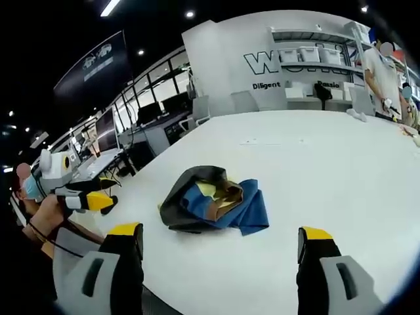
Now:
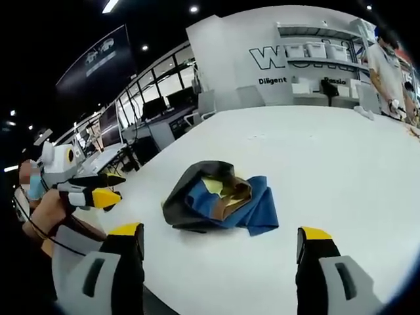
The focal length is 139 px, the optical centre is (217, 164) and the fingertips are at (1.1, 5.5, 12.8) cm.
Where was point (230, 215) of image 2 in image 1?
[223, 216]
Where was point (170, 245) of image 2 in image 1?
[166, 245]
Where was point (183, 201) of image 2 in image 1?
[178, 204]
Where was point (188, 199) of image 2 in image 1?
[183, 201]
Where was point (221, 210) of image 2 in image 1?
[214, 212]
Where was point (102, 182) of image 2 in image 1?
[97, 186]
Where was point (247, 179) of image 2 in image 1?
[238, 182]
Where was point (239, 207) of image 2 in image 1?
[232, 208]
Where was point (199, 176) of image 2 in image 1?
[193, 180]
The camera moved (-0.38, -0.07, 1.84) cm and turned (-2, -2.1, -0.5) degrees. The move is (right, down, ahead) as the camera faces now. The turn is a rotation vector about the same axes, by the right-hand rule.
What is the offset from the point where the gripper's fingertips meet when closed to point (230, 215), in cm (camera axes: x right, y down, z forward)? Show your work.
Same point in image 1: (223, 216)
Lens distortion: small
With the camera's turn undone = (223, 216) rotated by (2, 2.1, 0.5) degrees = (228, 211)
Parallax in y = 211 - 215 = -4 px, too small to triangulate
Depth by eye ~ 23.3 cm
Right of the camera ~ 2.2 cm
Down from the camera ~ 9.0 cm
From the fingertips = (right, down, depth) - fingertips = (2.2, 9.0, 23.3) - (1.1, 5.5, 12.8) = (1.1, 3.5, 10.5) cm
Between the fingers? no
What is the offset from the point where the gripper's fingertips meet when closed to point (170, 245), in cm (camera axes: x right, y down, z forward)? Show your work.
Same point in image 1: (166, 245)
Lens distortion: too large to triangulate
Depth by eye ~ 23.4 cm
Right of the camera ~ -9.6 cm
Down from the camera ~ 16.3 cm
From the fingertips = (right, down, depth) - fingertips = (-9.6, 16.3, 23.4) - (1.1, 5.5, 12.8) = (-10.7, 10.8, 10.6) cm
Between the fingers? no
